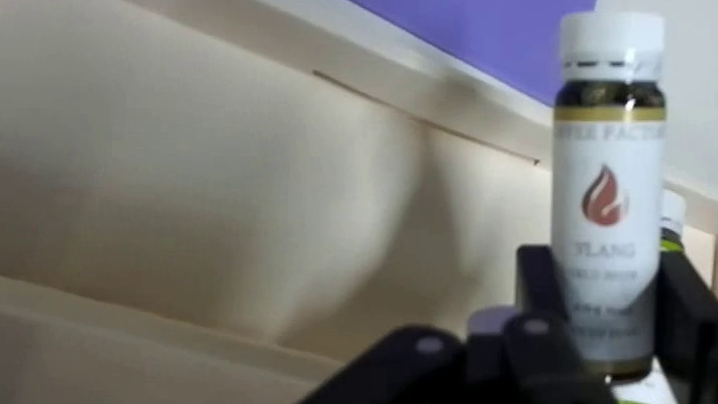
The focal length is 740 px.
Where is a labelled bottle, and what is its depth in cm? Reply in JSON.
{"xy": [609, 108], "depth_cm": 14.8}
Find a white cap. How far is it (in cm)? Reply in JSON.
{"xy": [613, 42], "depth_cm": 14.8}
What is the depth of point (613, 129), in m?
0.149
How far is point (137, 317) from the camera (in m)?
0.181
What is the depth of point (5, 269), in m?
0.176
